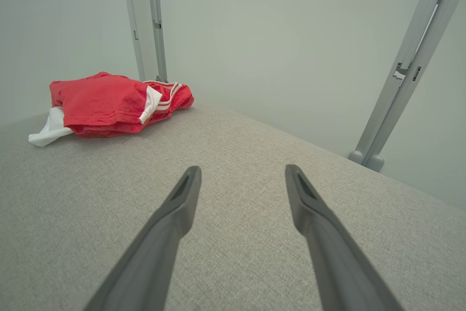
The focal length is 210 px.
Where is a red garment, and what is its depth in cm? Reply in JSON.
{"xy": [102, 98], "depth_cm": 33.2}
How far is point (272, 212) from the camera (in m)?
0.246
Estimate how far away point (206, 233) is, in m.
0.221
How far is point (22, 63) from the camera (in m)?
0.679
